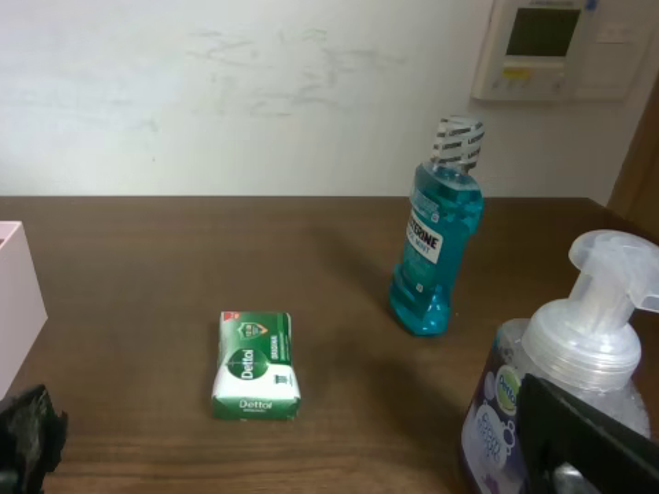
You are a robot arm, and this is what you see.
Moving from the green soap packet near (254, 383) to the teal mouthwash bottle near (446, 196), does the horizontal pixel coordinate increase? Yes.
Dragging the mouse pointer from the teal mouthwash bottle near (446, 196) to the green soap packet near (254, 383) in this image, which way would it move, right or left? Left.
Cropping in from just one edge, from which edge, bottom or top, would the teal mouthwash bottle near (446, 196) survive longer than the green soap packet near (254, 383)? Bottom.
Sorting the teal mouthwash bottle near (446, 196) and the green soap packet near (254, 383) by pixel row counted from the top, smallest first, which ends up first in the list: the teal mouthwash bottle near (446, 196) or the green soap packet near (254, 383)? The teal mouthwash bottle.
